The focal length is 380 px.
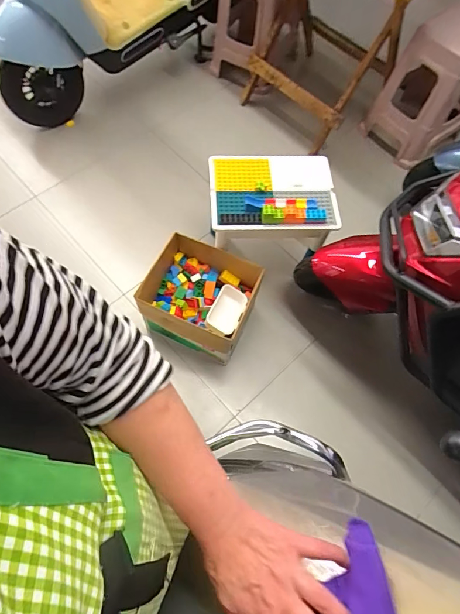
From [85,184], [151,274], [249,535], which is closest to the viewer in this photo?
[249,535]

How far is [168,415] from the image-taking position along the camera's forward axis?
0.355m

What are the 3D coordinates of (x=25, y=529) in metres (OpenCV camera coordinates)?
(-0.103, 0.112, 0.192)

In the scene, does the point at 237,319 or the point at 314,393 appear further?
the point at 314,393

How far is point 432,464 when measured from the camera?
1275mm

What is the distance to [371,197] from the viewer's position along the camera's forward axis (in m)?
1.895

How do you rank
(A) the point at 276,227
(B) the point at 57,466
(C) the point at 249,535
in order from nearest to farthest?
(B) the point at 57,466
(C) the point at 249,535
(A) the point at 276,227

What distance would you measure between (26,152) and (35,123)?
0.428 ft

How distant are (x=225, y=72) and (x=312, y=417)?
177.1 centimetres

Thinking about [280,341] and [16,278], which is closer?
[16,278]

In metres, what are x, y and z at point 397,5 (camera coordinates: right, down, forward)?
(0.654, -1.179, 1.517)

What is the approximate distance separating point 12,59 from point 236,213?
3.375ft

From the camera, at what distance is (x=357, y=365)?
1455 mm

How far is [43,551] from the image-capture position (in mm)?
195

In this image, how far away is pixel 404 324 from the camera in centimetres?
106.8

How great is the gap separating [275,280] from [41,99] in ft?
3.985

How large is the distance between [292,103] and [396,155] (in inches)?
22.81

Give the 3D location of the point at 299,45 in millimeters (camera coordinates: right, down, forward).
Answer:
(407, -1535, 2267)

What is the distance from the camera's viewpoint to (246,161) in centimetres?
128.5

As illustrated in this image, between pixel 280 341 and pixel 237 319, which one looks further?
pixel 280 341

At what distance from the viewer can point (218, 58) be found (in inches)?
78.18

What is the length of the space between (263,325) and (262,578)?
1118mm

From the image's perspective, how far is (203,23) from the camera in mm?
2048
